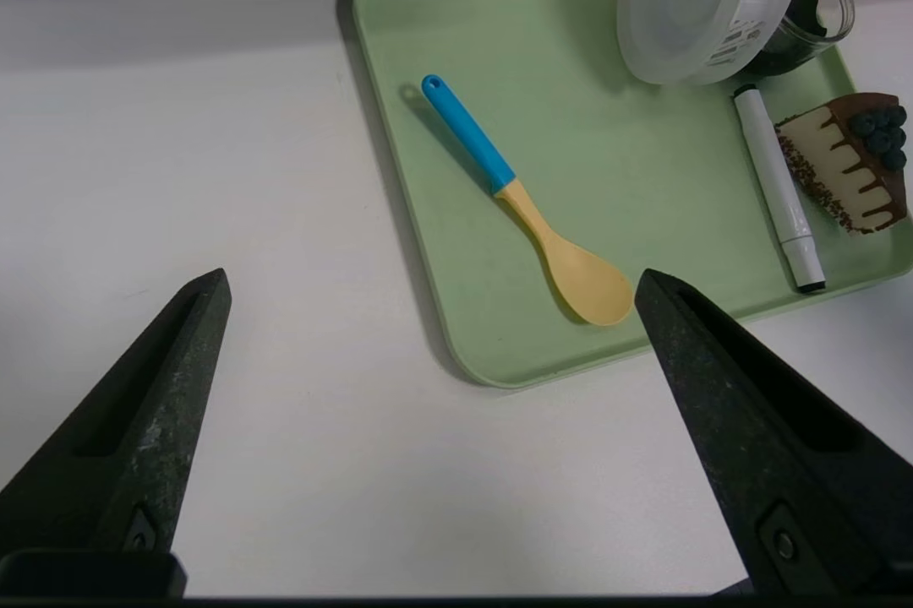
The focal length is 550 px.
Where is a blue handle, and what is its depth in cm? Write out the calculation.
Position in the image: (446, 104)
Opposite edges: (429, 75), (505, 185)
Size in the image = sqrt((505 - 429)**2 + (185 - 75)**2) = 134 px
True size ~ 7.9 cm
Distance = focal length * true size / size in the image = 550 * 7.9 / 134 = 32.4 cm
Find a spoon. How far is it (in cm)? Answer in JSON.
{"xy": [589, 281], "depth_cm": 32.6}
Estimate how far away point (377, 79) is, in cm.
31.9
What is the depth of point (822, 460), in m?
0.073
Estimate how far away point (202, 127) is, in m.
0.298
